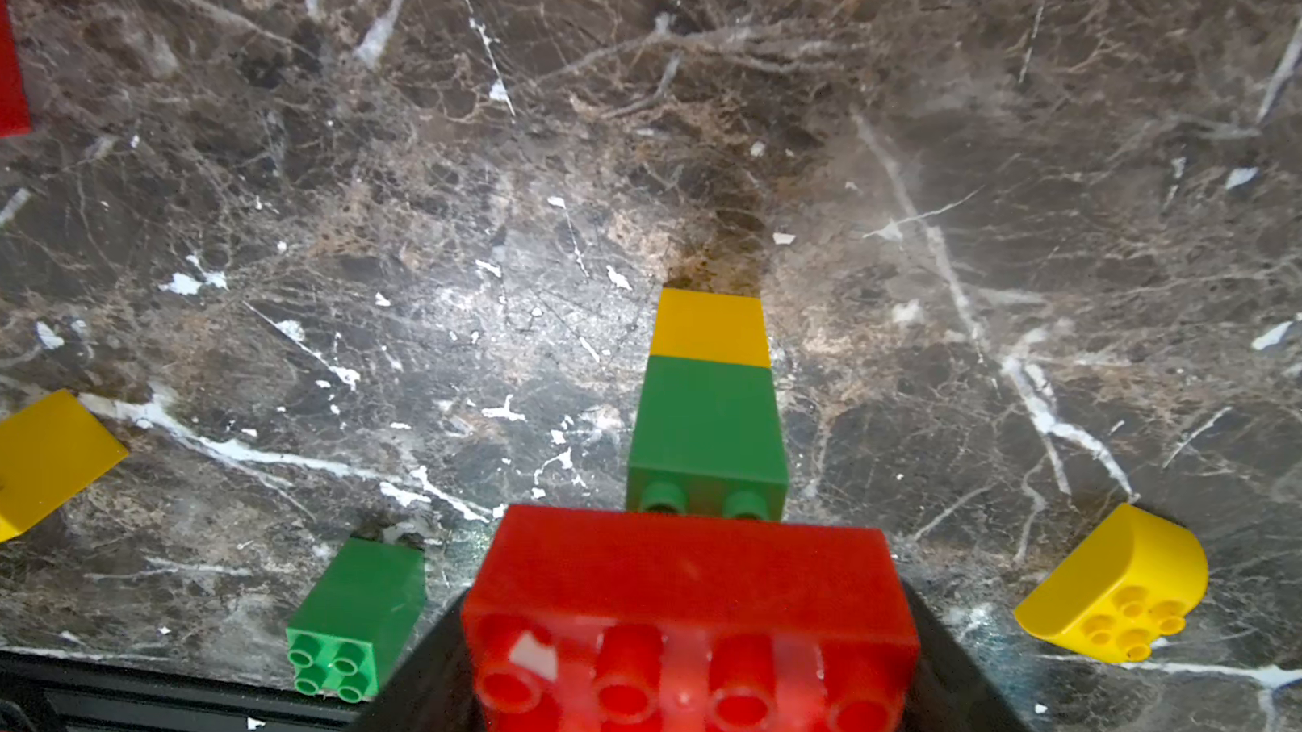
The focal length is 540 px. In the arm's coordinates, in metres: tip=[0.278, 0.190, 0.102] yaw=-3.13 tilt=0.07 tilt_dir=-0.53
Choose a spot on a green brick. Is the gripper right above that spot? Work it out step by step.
Green brick: at (707, 449)
Where the gripper would land: (689, 613)
Gap right in the picture ≈ 0.002 m
Gap up in the picture ≈ 0.015 m
Picture right, in the arm's axes = (cos(yaw), sin(yaw)) = (cos(-3.13), sin(-3.13)) = (-1.000, -0.012)
Picture up, in the arm's axes = (-sin(yaw), cos(yaw)) = (0.012, -1.000)
Move = gap right × picture right + gap up × picture up = 0.002 × (-1.000, -0.012) + 0.015 × (0.012, -1.000) = (-0.002, -0.015) m
Target = tip + move = (0.278, 0.190) + (-0.002, -0.015) = (0.276, 0.175) m
Length of the move = √((-0.002)² + (-0.015)²) = 0.015 m
Lined up (within 0.02 m)? 0.015 < 0.02, so yes
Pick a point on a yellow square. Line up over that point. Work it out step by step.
Yellow square: at (707, 324)
Where the gripper would land: (689, 613)
Gap right in the picture ≈ 0.001 m
Gap up in the picture ≈ 0.017 m
Picture right, in the arm's axes = (cos(yaw), sin(yaw)) = (cos(-3.13), sin(-3.13)) = (-1.000, -0.012)
Picture up, in the arm's axes = (-sin(yaw), cos(yaw)) = (0.012, -1.000)
Move = gap right × picture right + gap up × picture up = 0.001 × (-1.000, -0.012) + 0.017 × (0.012, -1.000) = (-0.001, -0.017) m
Target = tip + move = (0.278, 0.190) + (-0.001, -0.017) = (0.277, 0.173) m
Length of the move = √((-0.001)² + (-0.017)²) = 0.017 m
Lined up to begin with (within 0.02 m)? 0.017 < 0.02, so yes
